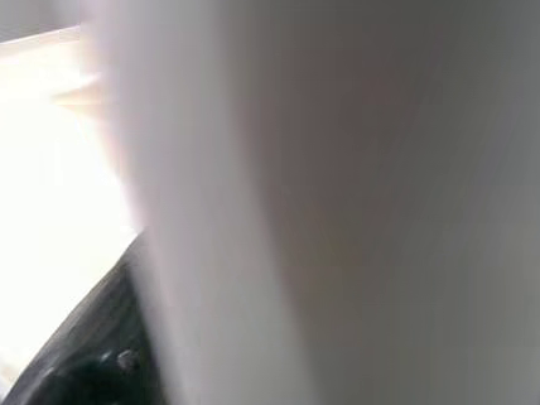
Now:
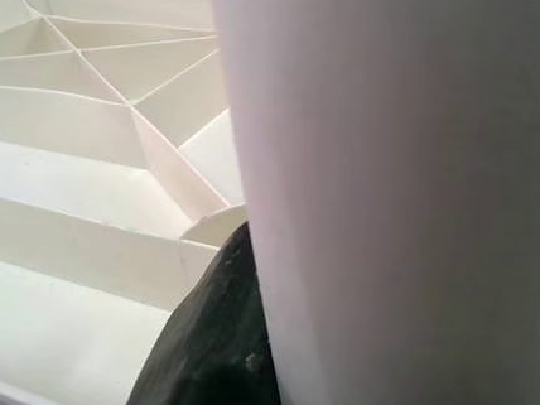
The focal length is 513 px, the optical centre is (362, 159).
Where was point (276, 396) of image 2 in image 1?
on the gripper
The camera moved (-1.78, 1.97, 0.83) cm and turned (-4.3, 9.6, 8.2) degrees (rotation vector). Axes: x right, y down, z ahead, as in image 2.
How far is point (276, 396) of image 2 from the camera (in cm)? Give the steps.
Match in image 1: it moves with the camera, so can't triangulate
Depth ~ 6.0 cm
